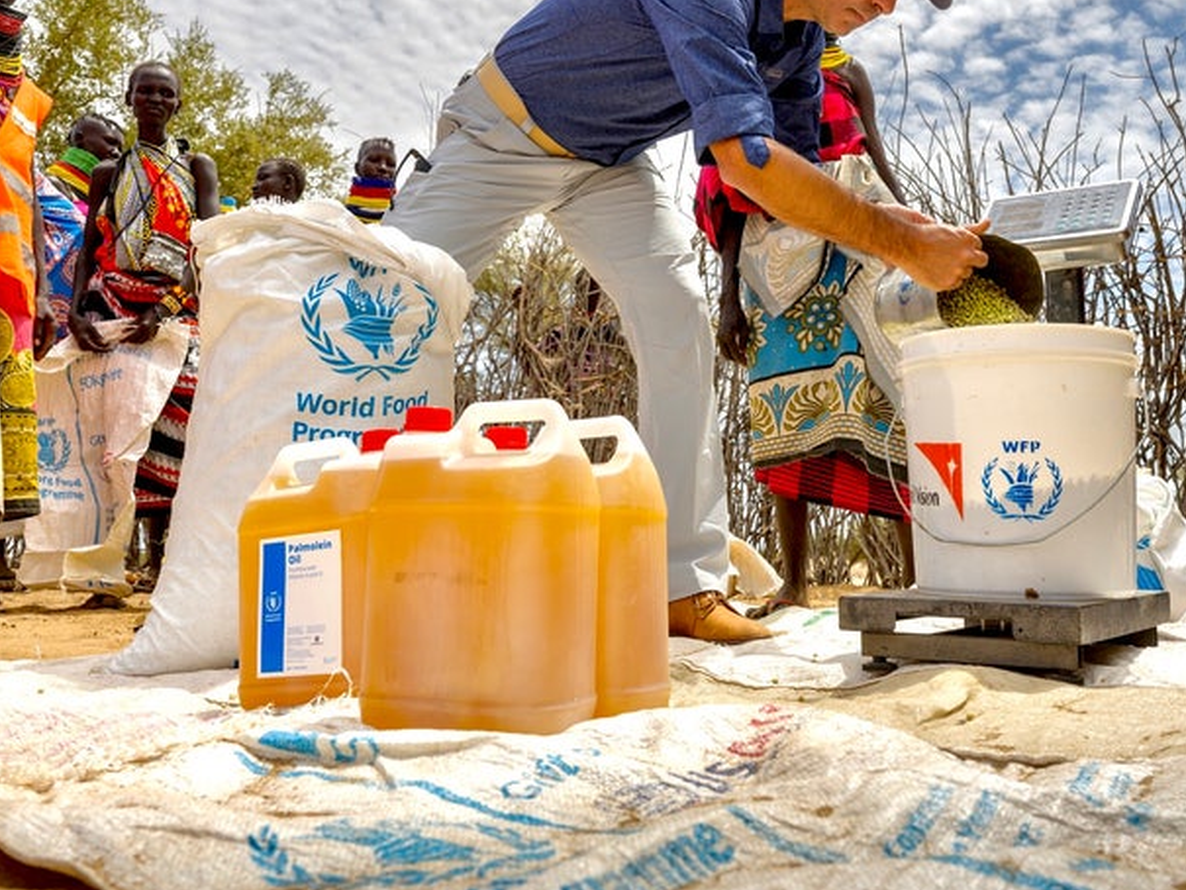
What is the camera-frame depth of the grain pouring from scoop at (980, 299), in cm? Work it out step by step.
Edge pixels: (941, 321), (1032, 315)
True size parallel to the image plane: about 18.5 cm
Apparent size = sqrt((1032 - 941)^2 + (321 - 315)^2) = 91 px
Focal length: about 1170 px
Depth = focal length * true size / apparent size = 1170 * 18.5 / 91 = 237.9 cm
